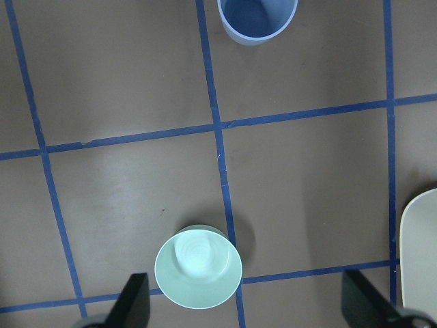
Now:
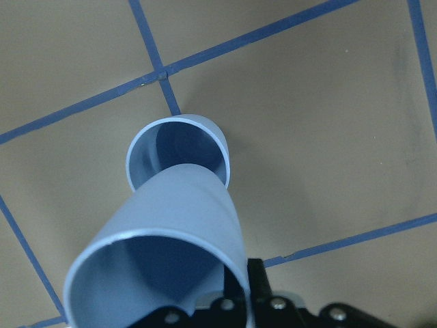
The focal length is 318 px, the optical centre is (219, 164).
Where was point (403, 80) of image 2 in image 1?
[182, 11]
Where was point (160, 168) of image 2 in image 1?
out of view
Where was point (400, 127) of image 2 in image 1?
[177, 48]
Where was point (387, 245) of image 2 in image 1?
[163, 146]
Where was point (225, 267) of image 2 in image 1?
on the gripper
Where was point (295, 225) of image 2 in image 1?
[93, 116]
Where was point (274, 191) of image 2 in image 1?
[79, 82]
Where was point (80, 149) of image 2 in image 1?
out of view
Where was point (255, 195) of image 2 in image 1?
[63, 83]
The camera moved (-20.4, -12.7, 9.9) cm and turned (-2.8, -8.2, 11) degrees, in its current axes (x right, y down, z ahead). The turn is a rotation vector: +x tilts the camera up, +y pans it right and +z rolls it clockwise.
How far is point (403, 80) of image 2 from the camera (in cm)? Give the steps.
In image 1: (182, 11)
Lens distortion: small
Without the rotation = (182, 11) rotated by (2.8, 8.2, -11) degrees = (197, -1)
Parallax in x = 197 − 403 = -206 px
Pixels from centre = 197 − 219 = -22 px
Depth = (focal length × move right − pixels from centre × move ahead) / parallax = (318 × (-20.4) − (-22) × 9.9) / (-206) = (-6487.2 − (-217.8)) / (-206) = -6269.4 / (-206) = 30.4 cm
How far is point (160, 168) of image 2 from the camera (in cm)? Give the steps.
In image 1: out of view, so can't triangulate
Depth ≈ 29.2 cm
